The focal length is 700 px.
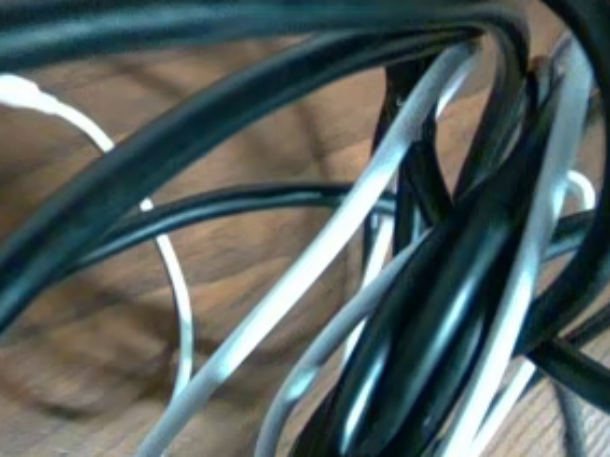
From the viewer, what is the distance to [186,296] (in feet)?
0.591

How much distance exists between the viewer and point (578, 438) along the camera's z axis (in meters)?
0.266

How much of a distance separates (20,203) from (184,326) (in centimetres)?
5.1

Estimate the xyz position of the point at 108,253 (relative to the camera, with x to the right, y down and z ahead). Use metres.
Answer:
(-0.048, 0.006, 0.168)

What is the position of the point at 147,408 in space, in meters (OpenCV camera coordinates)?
(-0.039, 0.044, 0.167)

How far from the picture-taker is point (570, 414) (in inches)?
10.47

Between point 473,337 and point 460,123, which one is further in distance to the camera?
point 460,123

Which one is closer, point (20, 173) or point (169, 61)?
point (20, 173)

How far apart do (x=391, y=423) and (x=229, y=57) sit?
141 mm

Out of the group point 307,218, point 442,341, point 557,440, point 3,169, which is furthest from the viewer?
point 557,440

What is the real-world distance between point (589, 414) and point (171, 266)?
0.594 ft

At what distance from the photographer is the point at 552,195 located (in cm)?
8.9

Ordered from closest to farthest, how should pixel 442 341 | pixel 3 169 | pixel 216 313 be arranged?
pixel 442 341 < pixel 3 169 < pixel 216 313

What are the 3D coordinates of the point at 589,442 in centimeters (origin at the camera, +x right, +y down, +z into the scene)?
(10.7, 8.2, 27.0)

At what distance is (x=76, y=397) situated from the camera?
15.7cm

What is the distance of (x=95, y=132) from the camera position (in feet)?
0.572

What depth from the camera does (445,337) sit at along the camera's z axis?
0.090 m

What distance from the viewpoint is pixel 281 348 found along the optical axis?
7.63 inches

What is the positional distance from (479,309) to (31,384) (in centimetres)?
10.7

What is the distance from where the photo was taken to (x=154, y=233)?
0.583 feet

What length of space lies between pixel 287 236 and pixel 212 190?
0.089 feet

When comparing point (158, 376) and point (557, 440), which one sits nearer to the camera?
point (158, 376)
